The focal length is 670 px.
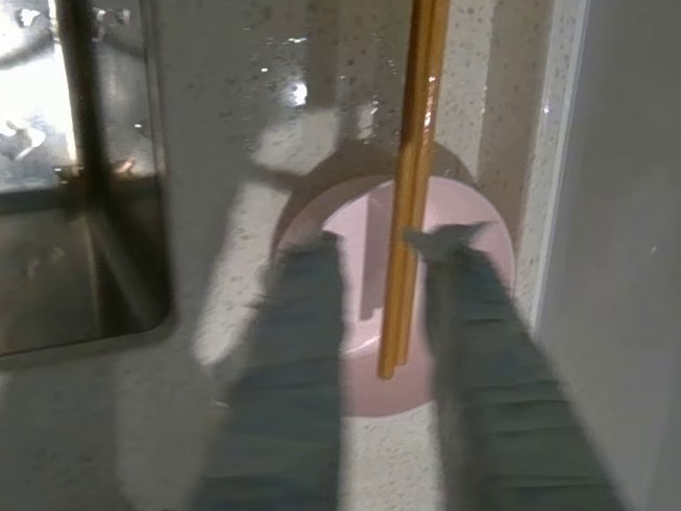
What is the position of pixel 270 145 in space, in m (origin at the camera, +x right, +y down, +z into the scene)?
(-0.032, -0.050, 0.308)

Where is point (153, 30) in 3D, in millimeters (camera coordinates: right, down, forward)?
(-75, -90, 273)

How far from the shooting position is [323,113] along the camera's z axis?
314 millimetres

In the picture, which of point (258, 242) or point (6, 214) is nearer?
point (258, 242)

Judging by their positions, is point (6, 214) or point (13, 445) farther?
point (6, 214)

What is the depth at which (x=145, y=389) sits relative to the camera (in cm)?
32.2

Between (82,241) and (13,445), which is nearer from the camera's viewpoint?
(13,445)

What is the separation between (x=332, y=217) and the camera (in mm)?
308

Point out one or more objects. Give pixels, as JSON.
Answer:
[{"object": "pink bowl", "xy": [379, 389]}, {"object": "chopsticks", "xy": [417, 131]}]

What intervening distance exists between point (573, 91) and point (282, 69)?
13.4cm

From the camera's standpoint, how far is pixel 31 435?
1.003 feet

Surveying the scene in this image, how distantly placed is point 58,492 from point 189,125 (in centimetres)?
19.0

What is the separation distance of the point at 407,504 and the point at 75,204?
306 mm

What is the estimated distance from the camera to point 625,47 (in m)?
0.299

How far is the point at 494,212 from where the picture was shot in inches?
12.42

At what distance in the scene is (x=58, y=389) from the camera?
0.305 metres

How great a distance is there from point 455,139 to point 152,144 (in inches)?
5.93

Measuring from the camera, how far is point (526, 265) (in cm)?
35.3
